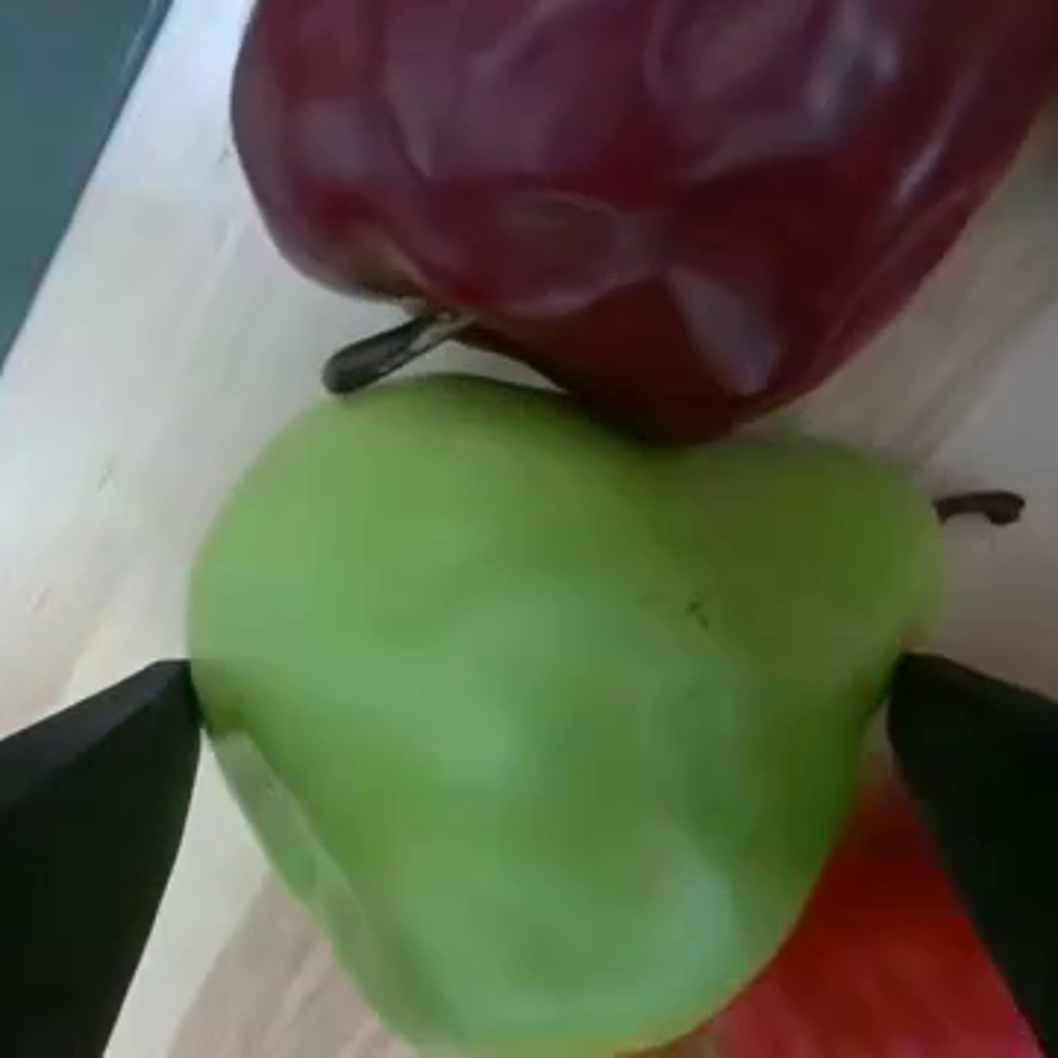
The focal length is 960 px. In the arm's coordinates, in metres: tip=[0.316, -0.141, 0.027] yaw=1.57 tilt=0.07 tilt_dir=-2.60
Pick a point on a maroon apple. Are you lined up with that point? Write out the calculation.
Maroon apple: pixel (659, 177)
Going straight down, the gripper lands at: (545, 703)
Offset right in the image: about 0.006 m
Offset up in the image: about 0.055 m
Image right, in the arm's axes = (cos(yaw), sin(yaw)) = (cos(1.57), sin(1.57)) = (0.001, 1.000)
Image up, in the arm's axes = (-sin(yaw), cos(yaw)) = (-1.000, 0.001)
Move = offset right * image right + offset up * image up = 0.006 * (0.001, 1.000) + 0.055 * (-1.000, 0.001) = (-0.055, 0.006) m
Goal = tip + move = (0.316, -0.141) + (-0.055, 0.006) = (0.261, -0.135) m
Distance to move = sqrt((-0.055)^2 + 0.006^2) = 0.055 m
Lined up (within 0.02 m)? 0.055 >= 0.02, so no
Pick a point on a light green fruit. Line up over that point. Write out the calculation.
Light green fruit: pixel (568, 706)
Going straight down, the gripper lands at: (545, 703)
Offset right in the image: about 0.001 m
Offset up in the image: about 0.012 m
Image right, in the arm's axes = (cos(yaw), sin(yaw)) = (cos(1.57), sin(1.57)) = (0.001, 1.000)
Image up, in the arm's axes = (-sin(yaw), cos(yaw)) = (-1.000, 0.001)
Move = offset right * image right + offset up * image up = 0.001 * (0.001, 1.000) + 0.012 * (-1.000, 0.001) = (-0.012, 0.001) m
Goal = tip + move = (0.316, -0.141) + (-0.012, 0.001) = (0.304, -0.140) m
Distance to move = sqrt((-0.012)^2 + 0.001^2) = 0.012 m
Lined up before the move (within 0.02 m)? 0.012 < 0.02, so yes
